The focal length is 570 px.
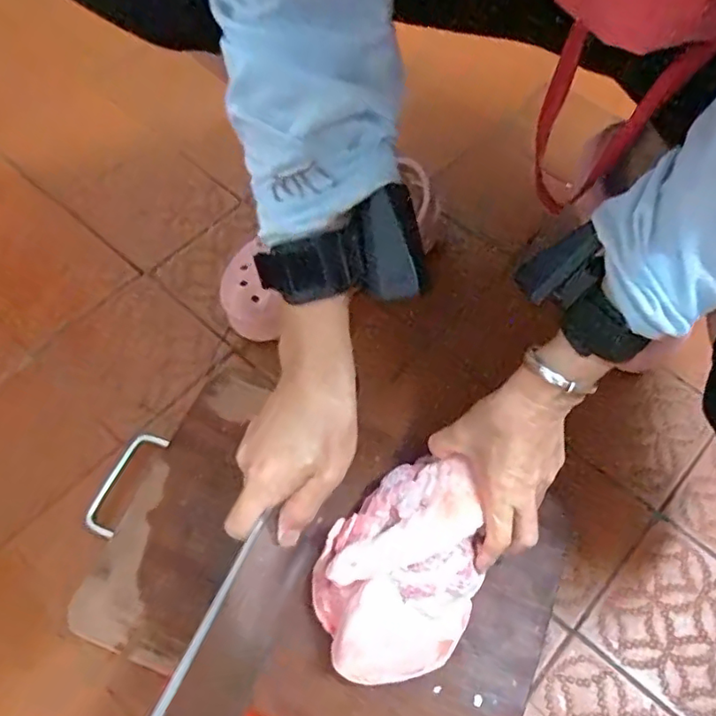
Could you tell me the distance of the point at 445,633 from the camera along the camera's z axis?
1.369ft

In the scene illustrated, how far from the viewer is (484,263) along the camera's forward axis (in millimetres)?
693

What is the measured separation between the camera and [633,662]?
44.2 centimetres

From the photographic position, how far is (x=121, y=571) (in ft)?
1.58

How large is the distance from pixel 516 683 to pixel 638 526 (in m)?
0.19

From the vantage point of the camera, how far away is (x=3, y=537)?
54.0 cm

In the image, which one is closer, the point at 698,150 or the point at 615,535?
the point at 698,150

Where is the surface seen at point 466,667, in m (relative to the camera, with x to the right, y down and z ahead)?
(0.087, 0.250, 0.422)

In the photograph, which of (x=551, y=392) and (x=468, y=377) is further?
(x=468, y=377)

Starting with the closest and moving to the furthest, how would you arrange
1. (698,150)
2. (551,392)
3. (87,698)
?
(698,150) → (551,392) → (87,698)

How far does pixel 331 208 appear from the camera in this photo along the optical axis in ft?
1.11

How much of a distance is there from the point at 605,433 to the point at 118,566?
1.531ft

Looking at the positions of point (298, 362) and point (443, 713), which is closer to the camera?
point (298, 362)

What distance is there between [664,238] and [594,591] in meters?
0.32

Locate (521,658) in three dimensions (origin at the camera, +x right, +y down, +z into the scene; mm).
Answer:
(134, 245, 422)

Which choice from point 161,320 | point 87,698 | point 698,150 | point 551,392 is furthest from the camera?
point 161,320

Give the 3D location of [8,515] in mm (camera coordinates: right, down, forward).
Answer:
(-323, 151, 548)

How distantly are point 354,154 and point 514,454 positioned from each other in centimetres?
22.3

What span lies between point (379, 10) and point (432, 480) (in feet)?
0.99

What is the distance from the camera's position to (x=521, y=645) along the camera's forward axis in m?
0.43

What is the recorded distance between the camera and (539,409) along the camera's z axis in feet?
1.27

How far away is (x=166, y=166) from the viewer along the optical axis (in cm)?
75.7

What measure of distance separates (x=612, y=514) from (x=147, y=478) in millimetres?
436
